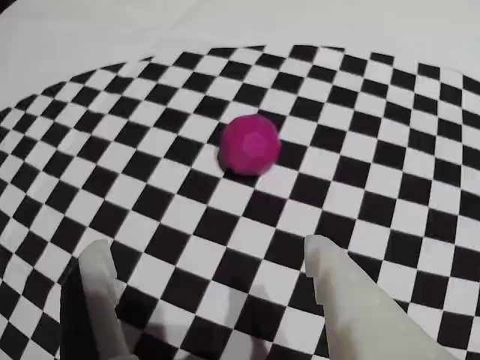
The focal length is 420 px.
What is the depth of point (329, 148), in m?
0.251
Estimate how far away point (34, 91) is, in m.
0.288
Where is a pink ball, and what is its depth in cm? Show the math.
Location: (249, 150)
Edge pixels: (220, 145), (280, 145)
Size in pixels = 280 - 220 = 60 px
Physical size ≈ 3.3 cm
Depth = focal length × physical size / size in pixels = 420 × 3.3 / 60 = 23.1 cm
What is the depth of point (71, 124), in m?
0.264
